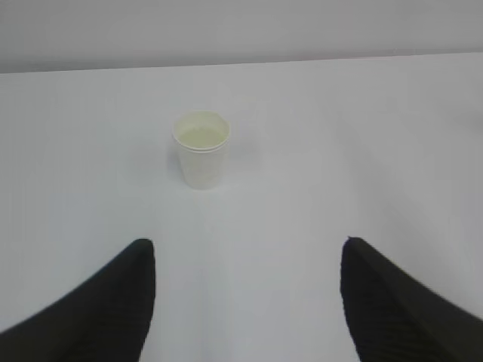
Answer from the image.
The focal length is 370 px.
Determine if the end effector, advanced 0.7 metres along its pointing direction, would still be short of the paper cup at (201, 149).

No.

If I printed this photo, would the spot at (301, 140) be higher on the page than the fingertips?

Yes.

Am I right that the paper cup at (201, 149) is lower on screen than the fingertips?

No.

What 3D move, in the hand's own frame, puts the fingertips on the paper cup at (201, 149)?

Left 0.049 metres, then down 0.058 metres, then forward 0.298 metres.

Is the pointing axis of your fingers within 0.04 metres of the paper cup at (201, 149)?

No.

